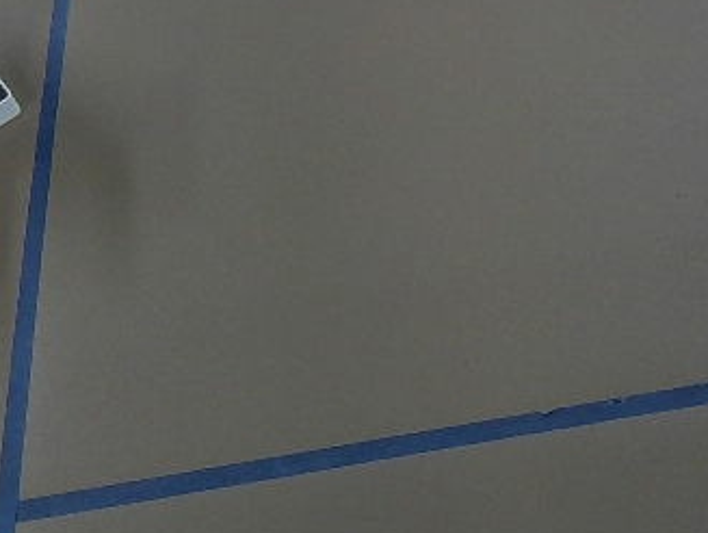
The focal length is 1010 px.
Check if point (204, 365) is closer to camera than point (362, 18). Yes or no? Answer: yes
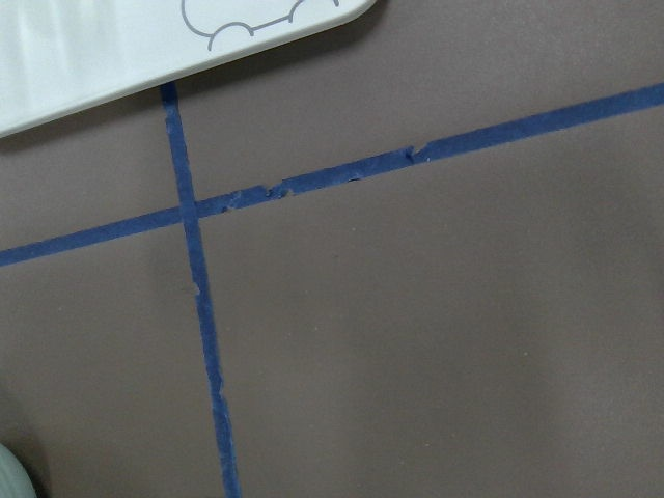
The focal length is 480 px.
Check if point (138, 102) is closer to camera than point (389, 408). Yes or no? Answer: no
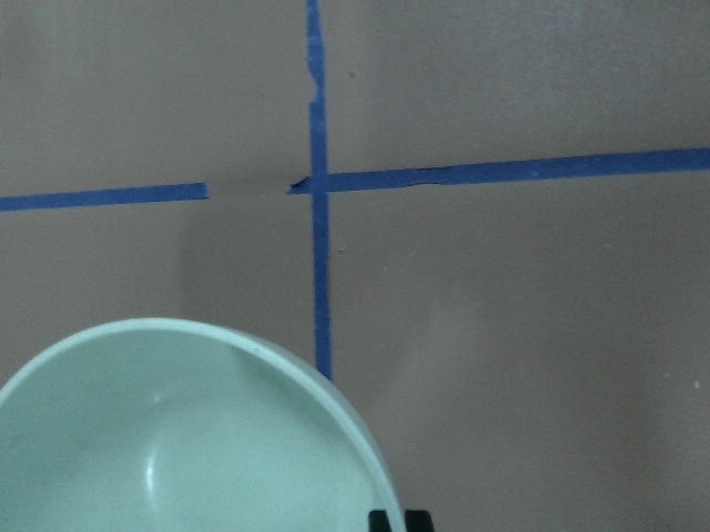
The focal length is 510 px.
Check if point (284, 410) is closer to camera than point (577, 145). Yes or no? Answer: yes
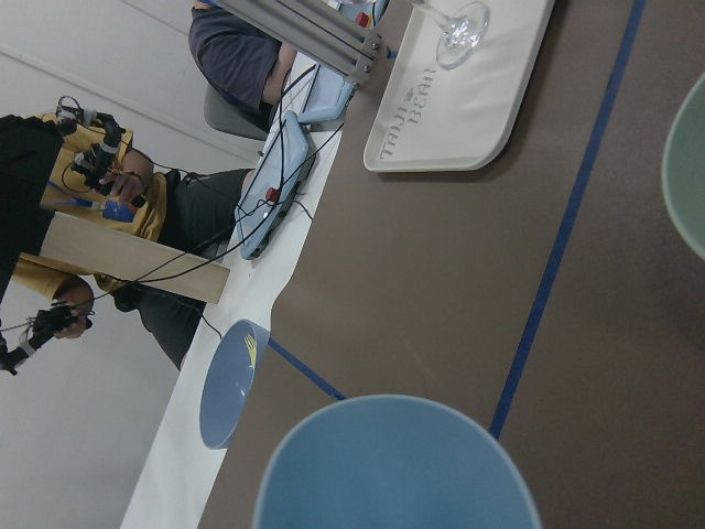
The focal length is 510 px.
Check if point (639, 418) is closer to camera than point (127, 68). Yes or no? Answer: yes
